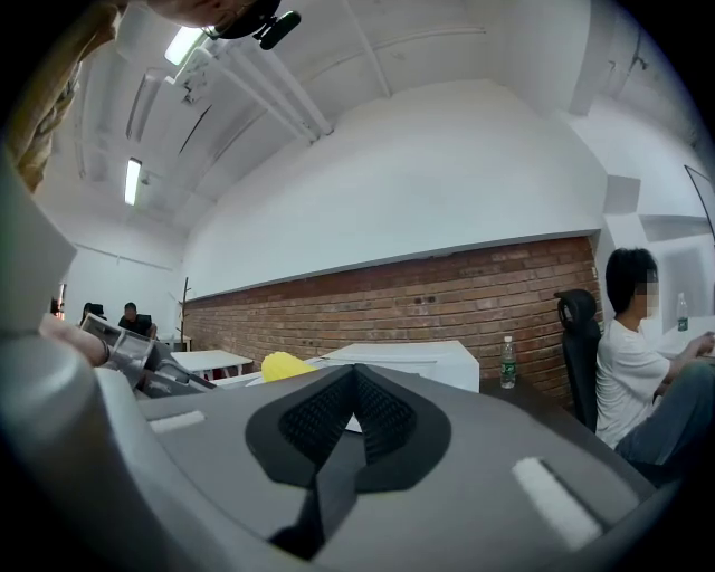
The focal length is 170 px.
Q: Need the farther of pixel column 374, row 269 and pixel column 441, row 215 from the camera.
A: Pixel column 374, row 269
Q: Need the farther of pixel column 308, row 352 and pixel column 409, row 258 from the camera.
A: Pixel column 308, row 352
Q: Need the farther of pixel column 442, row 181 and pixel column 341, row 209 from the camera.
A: Pixel column 341, row 209
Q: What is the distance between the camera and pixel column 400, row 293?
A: 0.932m
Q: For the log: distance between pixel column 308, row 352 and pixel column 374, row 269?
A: 0.735m
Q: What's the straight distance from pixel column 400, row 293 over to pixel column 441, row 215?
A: 0.471m
